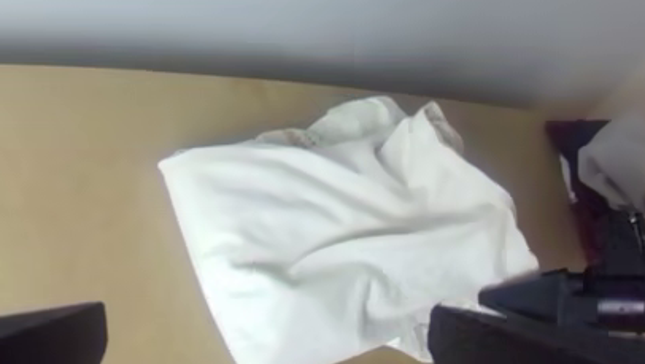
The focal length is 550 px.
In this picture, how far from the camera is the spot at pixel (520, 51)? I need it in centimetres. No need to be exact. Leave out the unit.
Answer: 87
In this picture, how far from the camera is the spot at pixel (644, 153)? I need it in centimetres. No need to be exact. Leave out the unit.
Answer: 67
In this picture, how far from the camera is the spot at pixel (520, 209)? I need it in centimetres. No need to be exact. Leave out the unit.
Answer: 66
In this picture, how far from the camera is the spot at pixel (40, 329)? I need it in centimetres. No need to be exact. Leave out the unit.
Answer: 8
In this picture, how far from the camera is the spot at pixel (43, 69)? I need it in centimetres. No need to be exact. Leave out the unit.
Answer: 45
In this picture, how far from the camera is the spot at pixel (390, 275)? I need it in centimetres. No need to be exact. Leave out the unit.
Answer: 45
